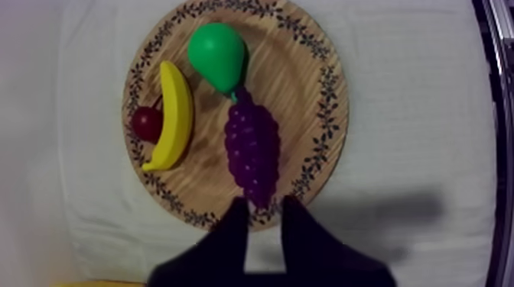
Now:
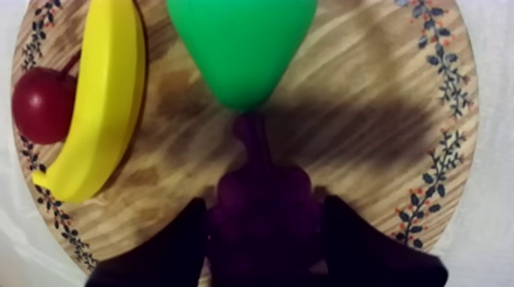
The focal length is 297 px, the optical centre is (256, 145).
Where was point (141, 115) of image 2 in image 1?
[194, 116]
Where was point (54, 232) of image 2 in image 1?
[156, 198]
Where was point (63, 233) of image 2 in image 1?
[162, 196]
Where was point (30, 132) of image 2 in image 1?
[142, 135]
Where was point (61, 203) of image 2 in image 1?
[160, 177]
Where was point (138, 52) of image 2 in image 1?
[186, 87]
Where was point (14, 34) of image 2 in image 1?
[120, 101]
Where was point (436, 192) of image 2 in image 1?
[331, 98]
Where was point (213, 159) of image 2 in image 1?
hidden
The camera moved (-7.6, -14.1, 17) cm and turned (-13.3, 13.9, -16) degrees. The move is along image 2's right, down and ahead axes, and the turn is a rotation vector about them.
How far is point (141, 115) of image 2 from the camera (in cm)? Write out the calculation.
Same point in image 1: (194, 116)
Lens distortion: too large to triangulate
Depth by eye ≈ 17.2 cm
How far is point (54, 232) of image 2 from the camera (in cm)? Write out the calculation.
Same point in image 1: (156, 198)
Lens distortion: too large to triangulate
Depth by eye ≈ 19.5 cm
